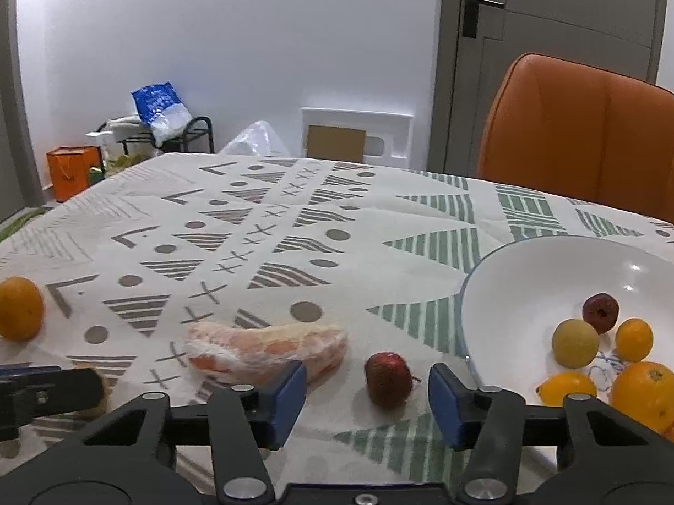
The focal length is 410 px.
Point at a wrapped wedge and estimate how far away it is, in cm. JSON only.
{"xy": [267, 352], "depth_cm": 19.0}
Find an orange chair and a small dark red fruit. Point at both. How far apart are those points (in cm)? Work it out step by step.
Orange chair: pixel (597, 140), depth ≈ 60.7 cm
Small dark red fruit: pixel (388, 379), depth ≈ 18.1 cm
Difference in the image plane ≈ 47.9 cm
Depth difference = 60.7 − 18.1 = 42.6 cm
Distance = √(difference in the image plane² + depth difference²) = √(47.9² + 42.6²) = 64.1 cm
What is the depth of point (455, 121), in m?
1.526
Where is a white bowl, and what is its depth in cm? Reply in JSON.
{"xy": [531, 272], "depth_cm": 23.9}
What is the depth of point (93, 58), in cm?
167.8
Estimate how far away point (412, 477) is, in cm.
15.5
